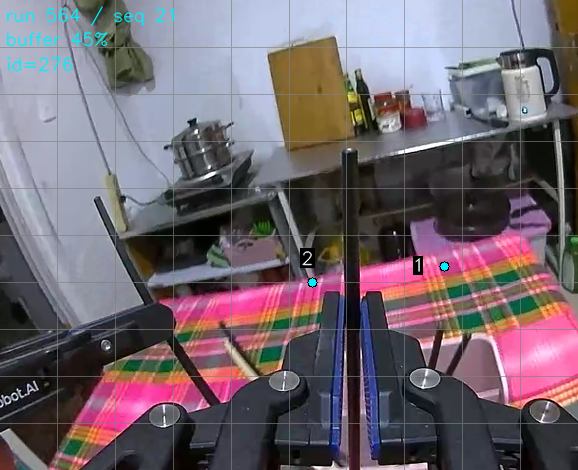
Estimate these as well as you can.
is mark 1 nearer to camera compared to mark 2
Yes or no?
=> Yes
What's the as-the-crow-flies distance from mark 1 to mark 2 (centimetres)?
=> 24
